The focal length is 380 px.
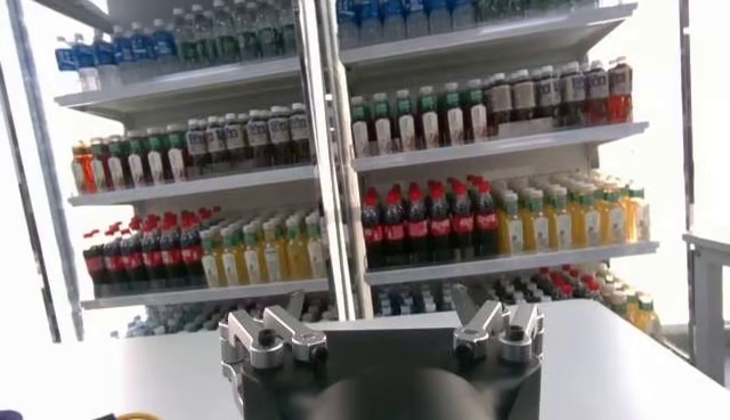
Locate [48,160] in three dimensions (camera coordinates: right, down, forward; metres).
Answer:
(-1.663, -0.281, 1.945)

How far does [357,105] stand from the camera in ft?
3.910

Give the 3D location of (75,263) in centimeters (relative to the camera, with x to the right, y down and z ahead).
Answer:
(-157.0, 25.9, 200.7)

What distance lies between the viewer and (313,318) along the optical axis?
1.290 m

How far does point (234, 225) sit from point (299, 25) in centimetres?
67.3

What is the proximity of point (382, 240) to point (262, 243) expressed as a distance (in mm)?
399

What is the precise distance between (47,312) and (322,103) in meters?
1.125

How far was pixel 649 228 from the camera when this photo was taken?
3.645 feet

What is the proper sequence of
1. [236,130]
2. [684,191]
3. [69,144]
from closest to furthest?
[684,191] → [236,130] → [69,144]

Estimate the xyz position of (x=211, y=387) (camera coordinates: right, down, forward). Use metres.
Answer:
(-0.212, 0.232, 0.505)

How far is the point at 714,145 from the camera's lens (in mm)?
1366

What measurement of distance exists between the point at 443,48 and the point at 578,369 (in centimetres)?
102.5

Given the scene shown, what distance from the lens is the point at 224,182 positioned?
1.238m

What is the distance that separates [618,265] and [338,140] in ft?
4.025

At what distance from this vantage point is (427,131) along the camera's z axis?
1179 millimetres

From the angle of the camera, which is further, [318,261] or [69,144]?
[69,144]

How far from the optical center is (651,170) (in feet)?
4.595

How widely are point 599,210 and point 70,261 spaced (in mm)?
2461

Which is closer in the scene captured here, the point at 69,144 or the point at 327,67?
the point at 327,67

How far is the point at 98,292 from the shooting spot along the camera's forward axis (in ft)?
4.322

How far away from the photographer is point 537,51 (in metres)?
1.393

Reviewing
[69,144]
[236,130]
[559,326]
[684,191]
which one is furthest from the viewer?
[69,144]
